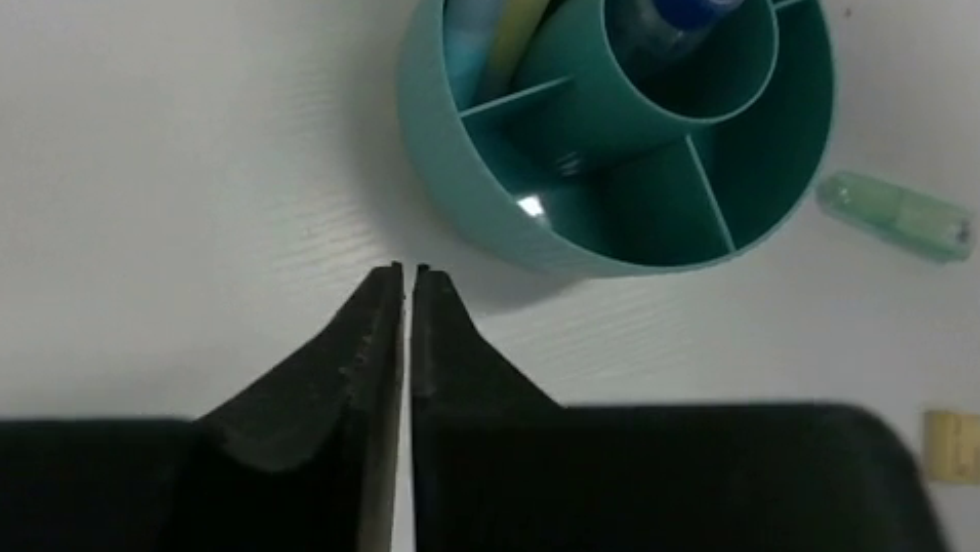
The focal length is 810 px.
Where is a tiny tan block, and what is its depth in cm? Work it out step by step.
Location: (954, 436)
Opposite edges: (954, 413), (954, 483)
Size in pixels = 483 - 413 = 70 px
Real size: about 3.2 cm
Depth = focal length * real size / size in pixels = 810 * 3.2 / 70 = 37.0 cm
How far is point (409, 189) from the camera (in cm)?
33.4
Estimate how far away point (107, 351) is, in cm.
29.5
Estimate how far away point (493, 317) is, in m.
0.34
